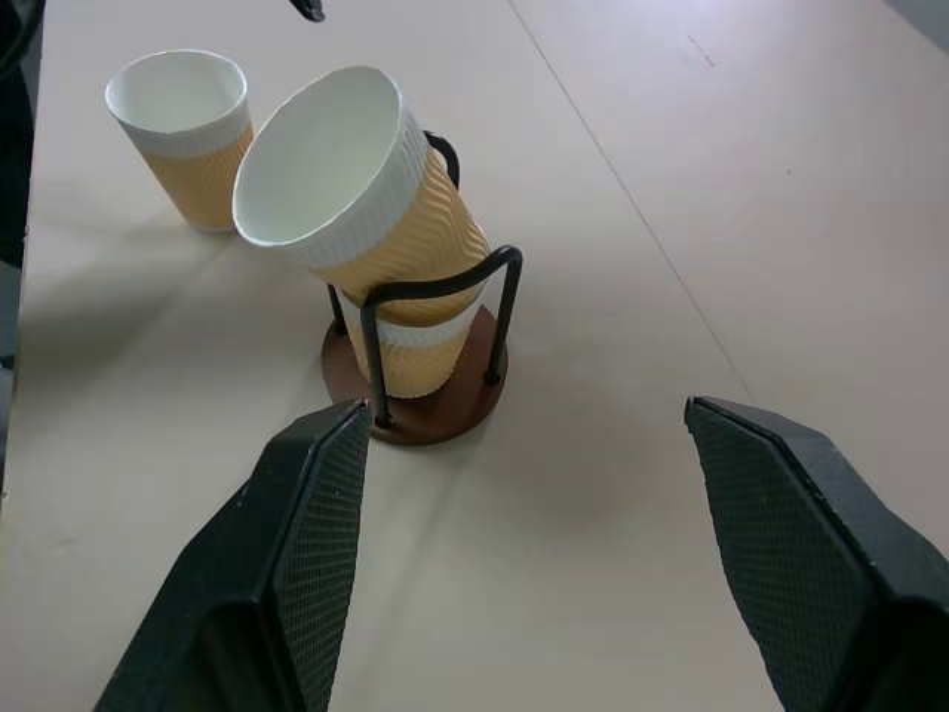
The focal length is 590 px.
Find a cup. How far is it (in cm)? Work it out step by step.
Pixel: (180, 103)
Edges: (150, 167), (246, 102)
Size in pixels = √((246 − 150)² + (167 − 102)²) = 116 px
Real size ≈ 6.5 cm
Depth = focal length × real size ÷ size in pixels = 590 × 6.5 ÷ 116 = 33.1 cm
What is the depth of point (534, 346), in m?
0.349
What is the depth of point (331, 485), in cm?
7.8
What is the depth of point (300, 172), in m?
0.224
